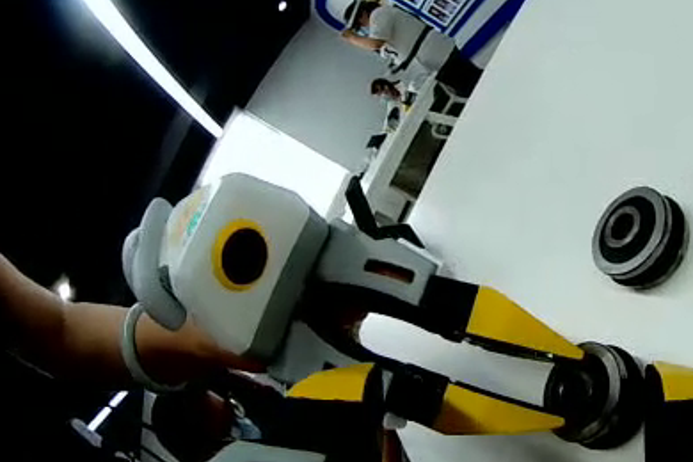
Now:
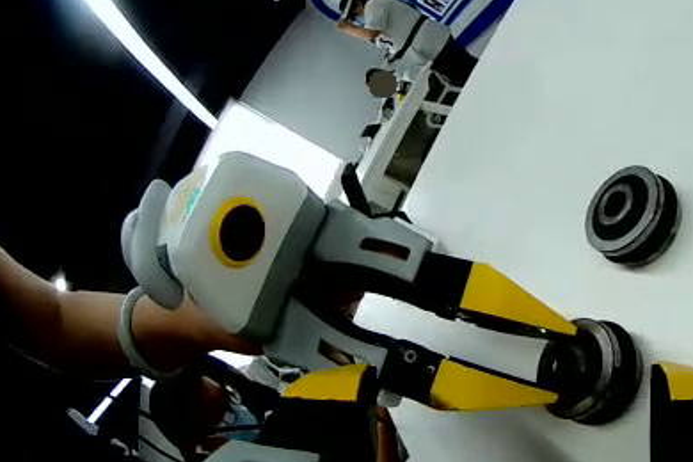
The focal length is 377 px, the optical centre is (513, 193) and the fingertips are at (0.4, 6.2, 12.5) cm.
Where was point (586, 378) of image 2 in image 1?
[593, 402]
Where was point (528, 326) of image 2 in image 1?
[534, 350]
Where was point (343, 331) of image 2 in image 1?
[348, 354]
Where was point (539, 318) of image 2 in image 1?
[545, 343]
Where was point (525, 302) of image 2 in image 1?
[531, 327]
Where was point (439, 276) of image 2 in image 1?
[445, 300]
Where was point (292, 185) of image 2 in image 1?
[294, 207]
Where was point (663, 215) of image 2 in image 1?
[671, 238]
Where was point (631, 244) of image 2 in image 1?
[639, 267]
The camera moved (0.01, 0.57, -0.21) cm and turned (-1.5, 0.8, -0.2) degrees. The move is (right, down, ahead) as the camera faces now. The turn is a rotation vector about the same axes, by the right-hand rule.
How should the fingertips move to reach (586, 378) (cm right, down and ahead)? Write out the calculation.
In image 1: (593, 402)
Lens distortion: too large to triangulate
Depth by eye ≈ 12.3 cm
Right of the camera ≈ 2.6 cm
Down from the camera ≈ 6.7 cm
Offset = (right, down, depth) - fingertips = (2.6, 6.7, 12.3) - (0.4, 6.2, 12.5) = (2.2, 0.5, -0.2) cm
Is that point where the fingertips would close? maybe
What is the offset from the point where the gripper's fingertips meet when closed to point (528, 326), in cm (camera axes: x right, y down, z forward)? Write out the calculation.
In image 1: (534, 350)
Lens distortion: too large to triangulate
Depth by eye ≈ 13.5 cm
Right of the camera ≈ 0.6 cm
Down from the camera ≈ 5.0 cm
Offset = (right, down, depth) - fingertips = (0.6, 5.0, 13.5) - (0.4, 6.2, 12.5) = (0.2, -1.2, 1.0) cm
Is that point where the fingertips would close? maybe
